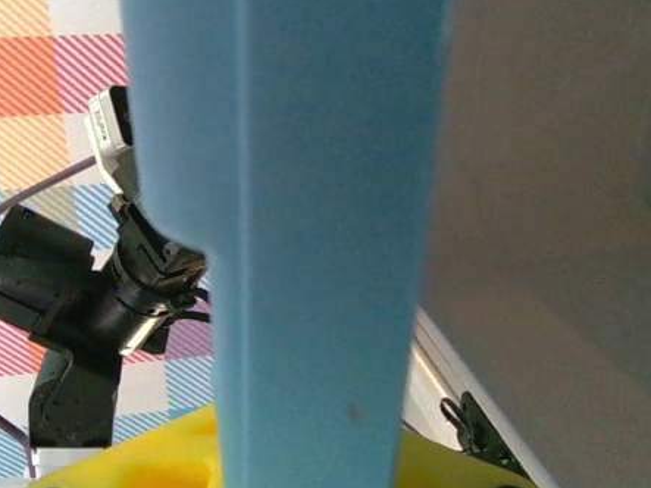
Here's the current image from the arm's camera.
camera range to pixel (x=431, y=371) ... 28.9in
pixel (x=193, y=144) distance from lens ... 1.8in
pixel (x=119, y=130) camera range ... 13.5in
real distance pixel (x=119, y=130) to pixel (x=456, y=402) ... 19.6in
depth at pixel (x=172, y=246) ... 11.9in
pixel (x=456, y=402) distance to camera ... 26.7in
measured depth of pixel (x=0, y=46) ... 23.0in
